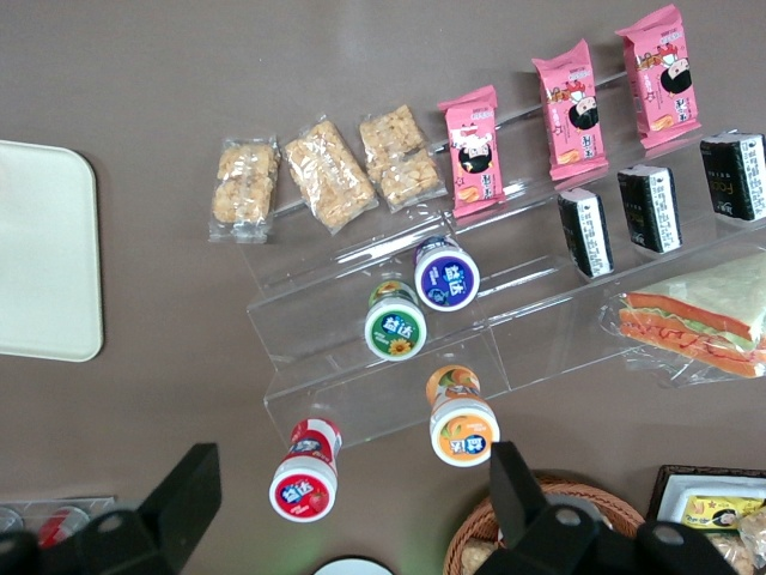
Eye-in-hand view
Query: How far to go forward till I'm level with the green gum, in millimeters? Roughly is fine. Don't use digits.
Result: two hundred fifty-three millimetres
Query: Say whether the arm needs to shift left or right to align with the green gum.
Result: right
